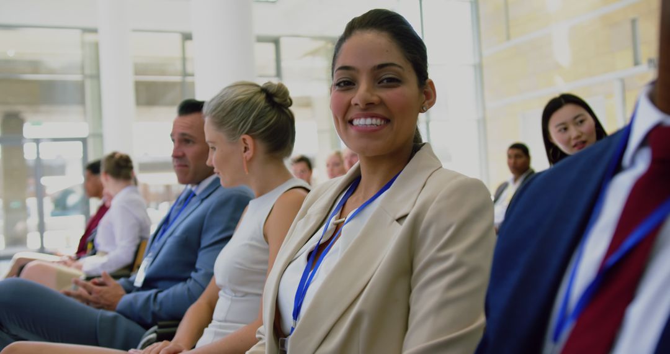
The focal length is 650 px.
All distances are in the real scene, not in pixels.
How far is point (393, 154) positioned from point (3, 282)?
194cm

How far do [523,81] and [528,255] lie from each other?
14.5 m

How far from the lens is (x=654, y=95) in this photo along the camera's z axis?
0.80 metres

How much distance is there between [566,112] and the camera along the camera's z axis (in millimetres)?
3375

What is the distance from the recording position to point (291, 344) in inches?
62.6

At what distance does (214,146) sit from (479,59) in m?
14.2

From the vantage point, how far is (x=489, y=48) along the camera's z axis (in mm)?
15703

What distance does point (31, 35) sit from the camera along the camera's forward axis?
43.5 ft

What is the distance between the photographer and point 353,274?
157 cm

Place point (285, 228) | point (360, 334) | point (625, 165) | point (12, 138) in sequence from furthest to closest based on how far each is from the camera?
point (12, 138) → point (285, 228) → point (360, 334) → point (625, 165)

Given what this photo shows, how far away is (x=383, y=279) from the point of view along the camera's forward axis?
4.93 ft

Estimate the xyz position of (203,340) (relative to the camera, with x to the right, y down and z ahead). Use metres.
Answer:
(-0.49, 0.61, 2.43)

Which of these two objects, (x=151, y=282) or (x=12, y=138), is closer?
(x=151, y=282)

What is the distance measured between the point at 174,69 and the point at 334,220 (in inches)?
525

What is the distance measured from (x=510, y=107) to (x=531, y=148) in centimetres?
124

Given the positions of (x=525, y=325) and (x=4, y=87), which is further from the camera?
(x=4, y=87)

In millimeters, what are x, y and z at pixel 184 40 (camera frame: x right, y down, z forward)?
(-3350, -3032, 14484)

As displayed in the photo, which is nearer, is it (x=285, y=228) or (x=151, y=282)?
(x=285, y=228)

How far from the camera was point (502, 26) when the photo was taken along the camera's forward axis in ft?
50.0

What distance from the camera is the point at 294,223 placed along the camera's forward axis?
6.72 feet

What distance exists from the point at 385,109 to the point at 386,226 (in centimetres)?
35

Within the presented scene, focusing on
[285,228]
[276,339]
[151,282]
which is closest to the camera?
[276,339]

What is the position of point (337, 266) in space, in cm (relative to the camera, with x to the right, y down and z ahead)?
(1, 22, 159)
